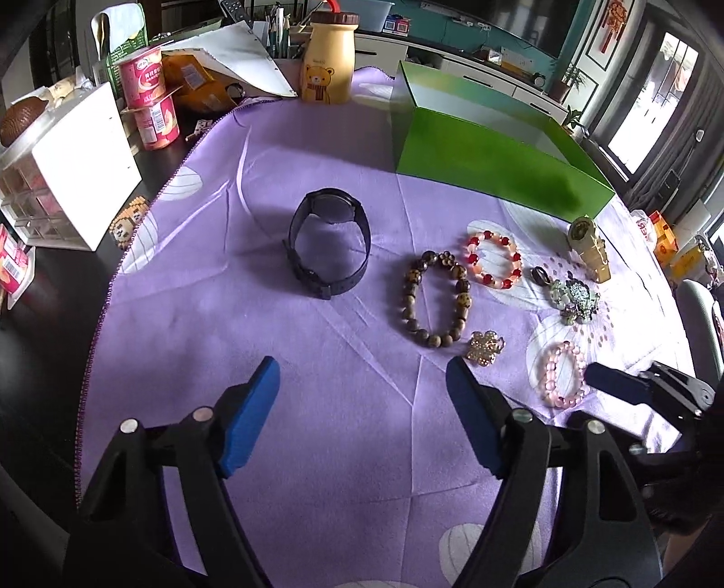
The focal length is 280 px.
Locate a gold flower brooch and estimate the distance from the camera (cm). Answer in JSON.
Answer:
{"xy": [485, 347], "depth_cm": 15.9}

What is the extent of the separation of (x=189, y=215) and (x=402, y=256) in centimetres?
16.9

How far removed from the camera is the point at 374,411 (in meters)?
0.140

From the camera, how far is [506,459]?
0.060 m

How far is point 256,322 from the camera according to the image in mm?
154

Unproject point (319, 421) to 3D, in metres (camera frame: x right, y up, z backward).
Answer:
(-0.022, -0.071, -0.132)

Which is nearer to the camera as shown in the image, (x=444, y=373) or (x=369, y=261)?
(x=444, y=373)

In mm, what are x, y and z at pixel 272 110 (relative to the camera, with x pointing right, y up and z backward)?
(-114, 225, -289)

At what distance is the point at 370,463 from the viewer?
0.408ft

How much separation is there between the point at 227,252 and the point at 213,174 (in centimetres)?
9.8

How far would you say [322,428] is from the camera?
130 millimetres

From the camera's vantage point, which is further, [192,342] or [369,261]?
[369,261]

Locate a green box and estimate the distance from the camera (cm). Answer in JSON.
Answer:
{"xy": [493, 158], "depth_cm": 22.2}

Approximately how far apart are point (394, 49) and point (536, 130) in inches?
58.59

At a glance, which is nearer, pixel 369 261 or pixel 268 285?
pixel 268 285

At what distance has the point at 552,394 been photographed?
157 mm

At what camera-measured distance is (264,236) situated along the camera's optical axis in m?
0.186

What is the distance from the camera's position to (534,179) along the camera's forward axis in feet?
0.766

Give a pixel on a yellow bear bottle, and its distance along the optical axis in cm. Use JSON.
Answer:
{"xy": [328, 68], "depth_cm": 27.1}

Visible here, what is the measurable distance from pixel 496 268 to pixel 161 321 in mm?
248
